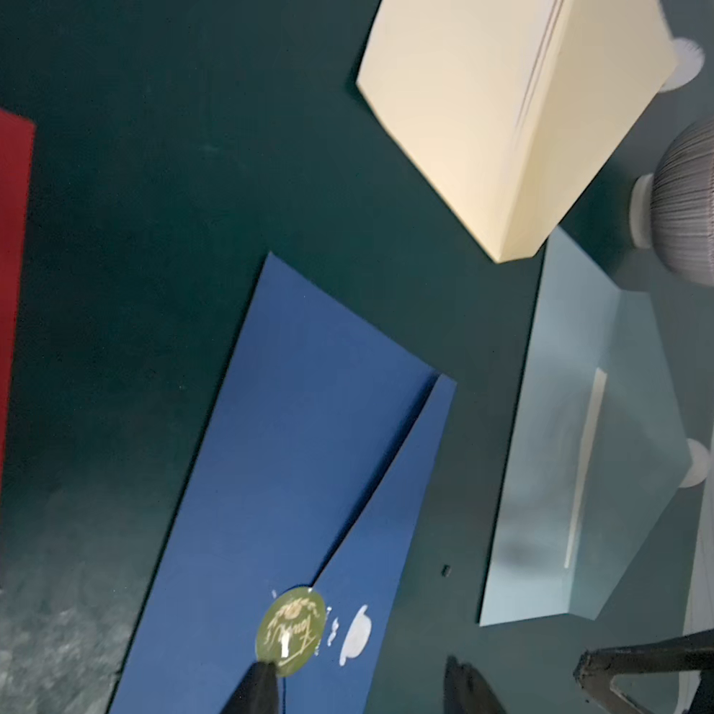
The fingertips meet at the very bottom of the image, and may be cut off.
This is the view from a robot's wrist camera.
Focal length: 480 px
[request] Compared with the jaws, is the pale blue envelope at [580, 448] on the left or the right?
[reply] Right
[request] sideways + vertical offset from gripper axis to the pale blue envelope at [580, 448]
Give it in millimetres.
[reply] 146 mm right, then 79 mm down
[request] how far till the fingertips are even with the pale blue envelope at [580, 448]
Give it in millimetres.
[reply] 222 mm
